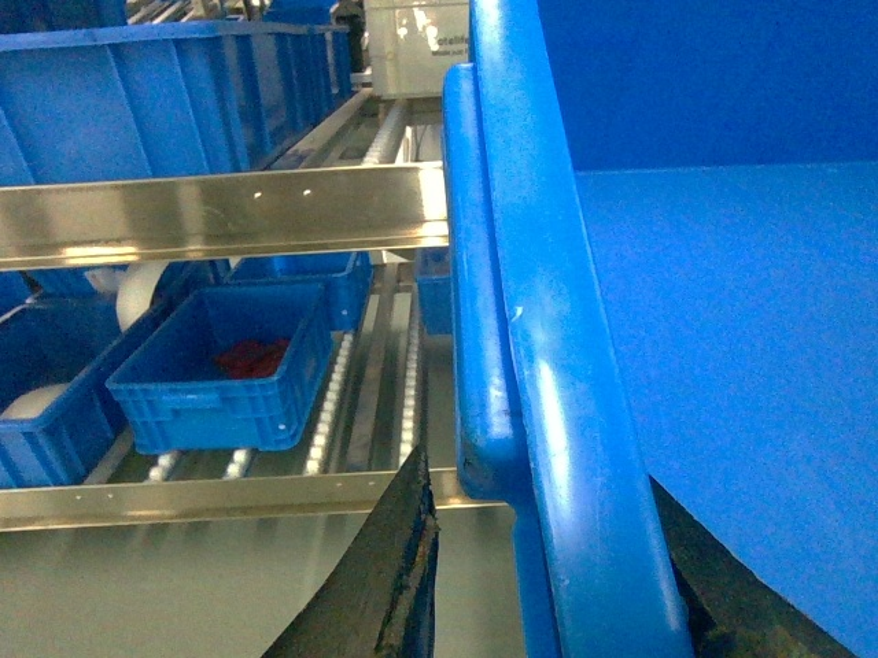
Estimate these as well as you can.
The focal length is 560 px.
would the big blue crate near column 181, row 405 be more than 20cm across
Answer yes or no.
Yes
